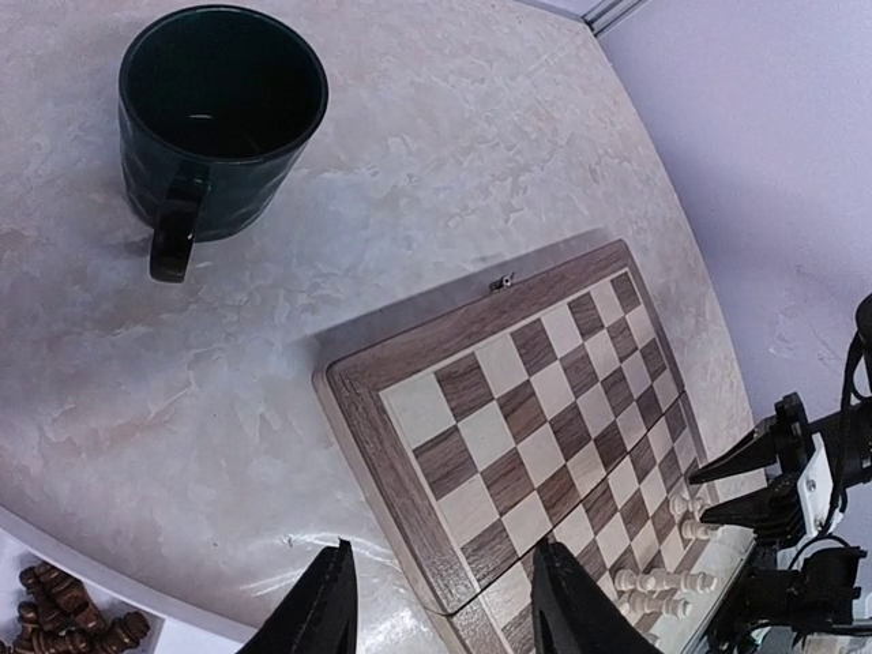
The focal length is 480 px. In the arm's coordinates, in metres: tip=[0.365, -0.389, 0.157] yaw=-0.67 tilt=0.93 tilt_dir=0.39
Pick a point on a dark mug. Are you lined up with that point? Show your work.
Dark mug: at (222, 87)
Where the gripper would land if lowered straight down: (276, 516)
Gap right in the picture ≈ -0.062 m
Gap up in the picture ≈ 0.201 m
Picture right, in the arm's axes = (cos(yaw), sin(yaw)) = (cos(-0.67), sin(-0.67)) = (0.784, -0.621)
Picture up, in the arm's axes = (-sin(yaw), cos(yaw)) = (0.621, 0.784)
Move = gap right * picture right + gap up * picture up = -0.062 * (0.784, -0.621) + 0.201 * (0.621, 0.784) = (0.076, 0.196) m
Target = tip + move = (0.365, -0.389) + (0.076, 0.196) = (0.441, -0.193) m
Distance to move = sqrt(0.076^2 + 0.196^2) = 0.210 m
Lined up (within 0.02 m)? 0.210 >= 0.02, so no
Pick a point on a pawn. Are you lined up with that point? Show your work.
Pawn: at (128, 630)
Where the gripper would land if lowered straight down: (276, 516)
Gap right in the picture ≈ -0.073 m
Gap up in the picture ≈ -0.056 m
Picture right, in the arm's axes = (cos(yaw), sin(yaw)) = (cos(-0.67), sin(-0.67)) = (0.784, -0.621)
Picture up, in the arm's axes = (-sin(yaw), cos(yaw)) = (0.621, 0.784)
Move = gap right * picture right + gap up * picture up = -0.073 * (0.784, -0.621) + (-0.056) * (0.621, 0.784) = (-0.092, 0.001) m
Target = tip + move = (0.365, -0.389) + (-0.092, 0.001) = (0.273, -0.388) m
Distance to move = sqrt((-0.092)^2 + 0.001^2) = 0.092 m
Lined up (within 0.02 m)? 0.092 >= 0.02, so no
